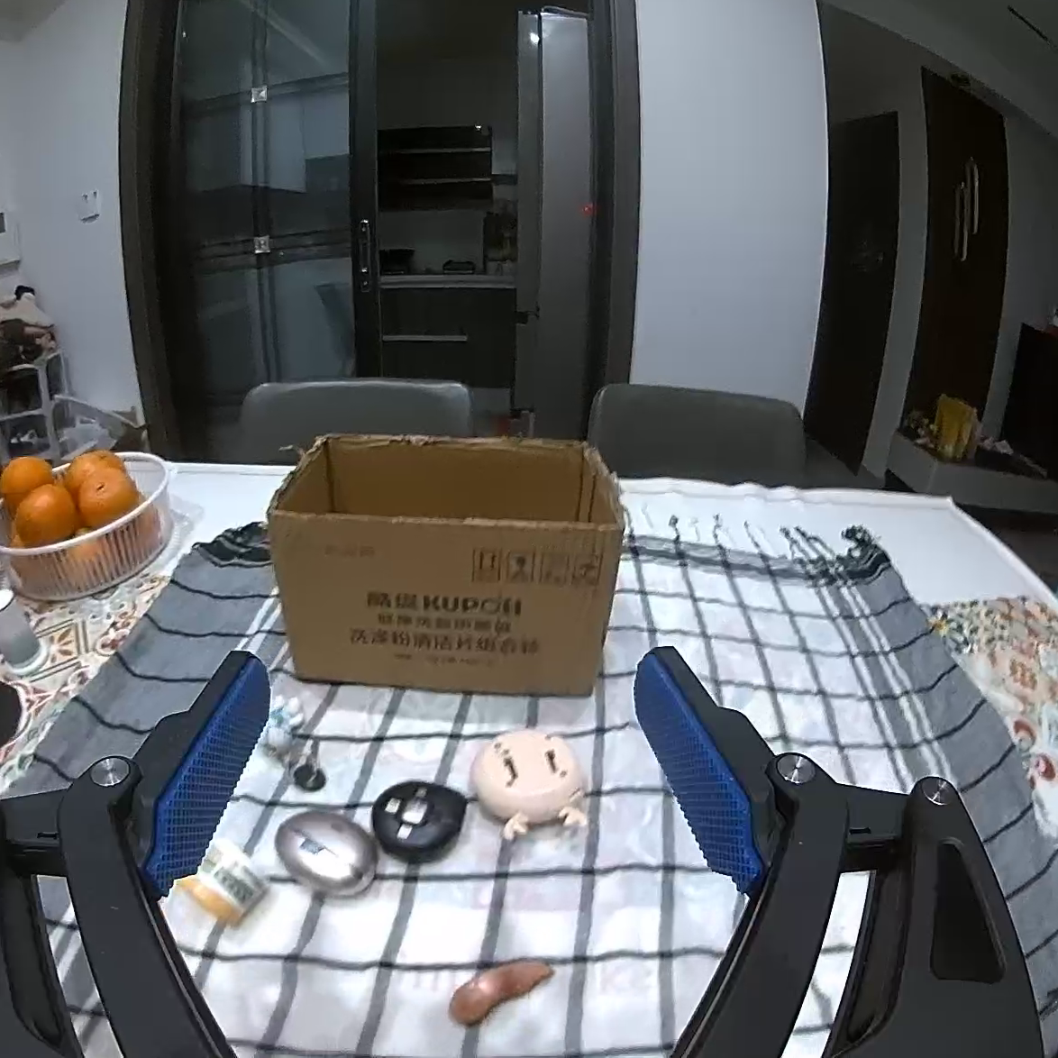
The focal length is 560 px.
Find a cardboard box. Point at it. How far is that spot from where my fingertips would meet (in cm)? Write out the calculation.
Where the fingertips would meet: pixel (454, 660), depth ≈ 12.9 cm
Cardboard box: pixel (429, 563), depth ≈ 34.8 cm
Ahead = object depth - fingertip depth = 34.8 - 12.9 = 21.9 cm
Right of the fingertips ≈ -1.4 cm
Down from the fingertips ≈ -0.1 cm
Straight-line distance = sqrt(ahead^2 + right^2 + down^2) = sqrt(21.9^2 + (-1.4)^2 + (-0.1)^2) = 21.9 cm
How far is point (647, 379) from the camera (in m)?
1.48
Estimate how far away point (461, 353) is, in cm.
340.2
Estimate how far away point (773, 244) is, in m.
1.25
